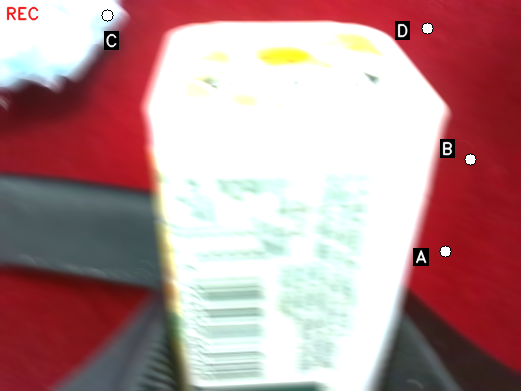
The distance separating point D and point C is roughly nine inches.
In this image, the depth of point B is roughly fourteen inches.
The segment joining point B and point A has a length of three inches.
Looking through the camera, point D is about fifteen inches away.
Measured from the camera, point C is fifteen inches away.
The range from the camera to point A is thirteen inches.
